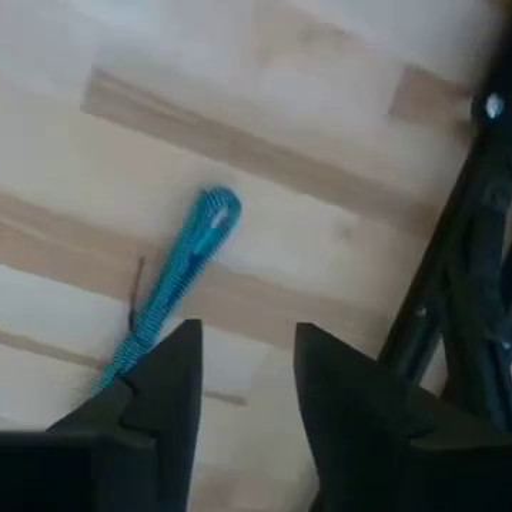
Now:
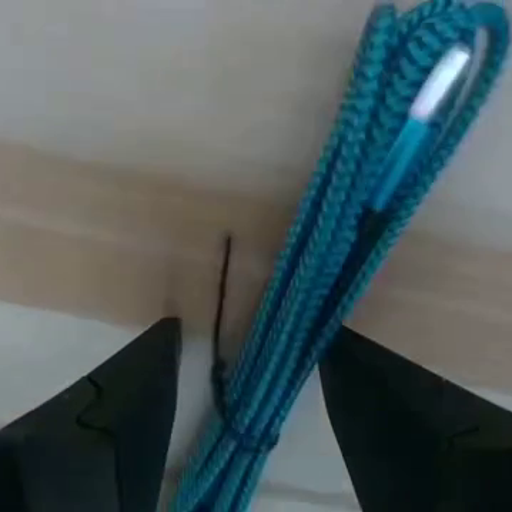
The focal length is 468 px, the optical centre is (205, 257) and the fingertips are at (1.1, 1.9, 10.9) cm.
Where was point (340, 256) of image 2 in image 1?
[183, 269]
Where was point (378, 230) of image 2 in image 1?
[195, 261]
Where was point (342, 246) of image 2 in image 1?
[184, 265]
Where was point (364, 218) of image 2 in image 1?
[191, 256]
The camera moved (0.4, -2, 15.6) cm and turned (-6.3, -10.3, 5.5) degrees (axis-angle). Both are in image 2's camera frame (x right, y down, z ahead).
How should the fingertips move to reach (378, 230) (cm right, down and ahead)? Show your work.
Same point in image 1: (195, 261)
Lens distortion: small
Without the rotation = (195, 261) rotated by (6.3, 10.3, -5.5) degrees = (278, 206)
Parallax in x = 278 - 378 = -100 px
Pixels from centre = 278 - 205 = 73 px
Depth = (focal length × move right - pixels from centre × move ahead) / parallax = (468 × 0.4 - 73 × 15.6) / (-100) = (187.2 - 1138.8) / (-100) = -951.6 / (-100) = 9.5 cm
Right of the camera = (x - centre x) × depth / focal length = (378 - 205) × 9.5 / 468 = 3.5 cm
Down from the camera = (y - centre y) × depth / focal length = (230 - 257) × 9.5 / 468 = -0.5 cm
From the fingertips = (right, down, depth) - fingertips = (3.5, -0.5, 9.5) - (1.1, 1.9, 10.9) = (2.4, -2.4, -1.4) cm
Between the fingers? no
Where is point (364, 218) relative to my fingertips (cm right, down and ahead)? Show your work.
Same point in image 1: (191, 256)
Lens distortion: small
Without the rotation = (191, 256) rotated by (6.3, 10.3, -5.5) degrees = (273, 201)
Parallax in x = 273 - 364 = -91 px
Pixels from centre = 273 - 205 = 68 px
Depth = (focal length × move right - pixels from centre × move ahead) / parallax = (468 × 0.4 - 68 × 15.6) / (-91) = (187.2 - 1060.8) / (-91) = -873.6 / (-91) = 9.6 cm
Right of the camera = (x - centre x) × depth / focal length = (364 - 205) × 9.6 / 468 = 3.3 cm
Down from the camera = (y - centre y) × depth / focal length = (218 - 257) × 9.6 / 468 = -0.8 cm
From the fingertips = (right, down, depth) - fingertips = (3.3, -0.8, 9.6) - (1.1, 1.9, 10.9) = (2.2, -2.7, -1.3) cm
Between the fingers? no
